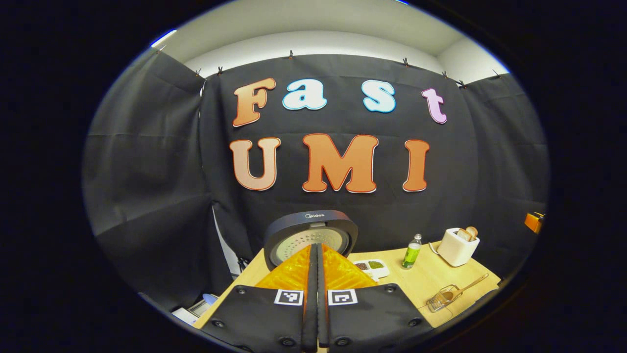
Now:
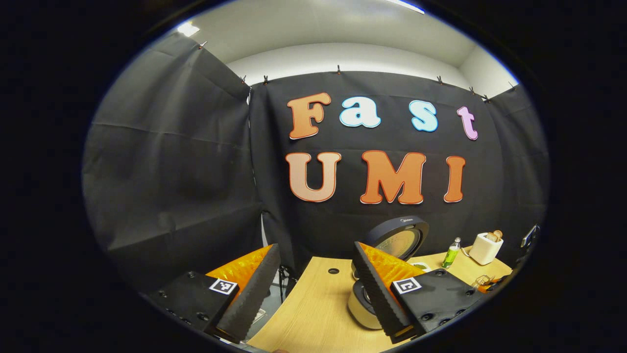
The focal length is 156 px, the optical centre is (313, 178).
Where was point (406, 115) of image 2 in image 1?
[357, 96]
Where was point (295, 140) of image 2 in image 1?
[238, 128]
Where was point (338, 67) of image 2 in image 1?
[290, 52]
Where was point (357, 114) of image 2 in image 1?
[302, 97]
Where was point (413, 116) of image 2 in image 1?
[366, 97]
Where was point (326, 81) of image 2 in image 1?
[276, 66]
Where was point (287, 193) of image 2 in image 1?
[234, 182]
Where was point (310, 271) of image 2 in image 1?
[254, 265]
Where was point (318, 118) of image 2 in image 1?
[261, 104]
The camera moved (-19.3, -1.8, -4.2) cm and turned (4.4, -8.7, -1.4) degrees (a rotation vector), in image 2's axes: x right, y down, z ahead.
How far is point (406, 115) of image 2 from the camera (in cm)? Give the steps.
In image 1: (357, 96)
Lens distortion: too large to triangulate
Depth by eye ≈ 73.9 cm
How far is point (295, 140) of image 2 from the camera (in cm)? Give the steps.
In image 1: (238, 128)
Lens distortion: too large to triangulate
Depth by eye ≈ 91.6 cm
